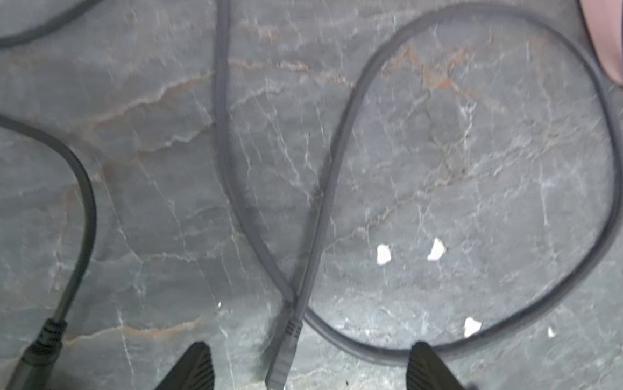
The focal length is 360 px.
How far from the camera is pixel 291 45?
17.2 centimetres

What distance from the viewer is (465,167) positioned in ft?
0.637

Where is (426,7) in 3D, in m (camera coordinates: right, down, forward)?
(0.063, -0.096, 0.190)

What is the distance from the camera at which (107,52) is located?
0.152m

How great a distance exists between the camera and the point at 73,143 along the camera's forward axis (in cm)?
15.0

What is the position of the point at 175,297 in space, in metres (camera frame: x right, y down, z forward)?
(-0.059, 0.041, 0.160)

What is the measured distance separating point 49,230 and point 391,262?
0.152 m

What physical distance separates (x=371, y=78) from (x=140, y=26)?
0.369ft

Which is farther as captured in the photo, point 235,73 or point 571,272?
point 571,272

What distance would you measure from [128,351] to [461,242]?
0.536 ft

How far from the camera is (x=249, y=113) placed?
16.7cm

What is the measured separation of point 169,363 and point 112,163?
8.3cm

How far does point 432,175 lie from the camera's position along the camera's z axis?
0.622ft

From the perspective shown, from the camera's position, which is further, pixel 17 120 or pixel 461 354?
pixel 461 354

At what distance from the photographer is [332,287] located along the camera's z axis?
176 mm

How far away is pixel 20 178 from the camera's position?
0.145m

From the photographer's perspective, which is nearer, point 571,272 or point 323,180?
point 323,180

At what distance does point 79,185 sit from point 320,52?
0.123 meters

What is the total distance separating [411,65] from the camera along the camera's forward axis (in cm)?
18.7

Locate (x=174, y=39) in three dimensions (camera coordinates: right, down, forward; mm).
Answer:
(-63, -67, 159)

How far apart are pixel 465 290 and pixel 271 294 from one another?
0.328ft
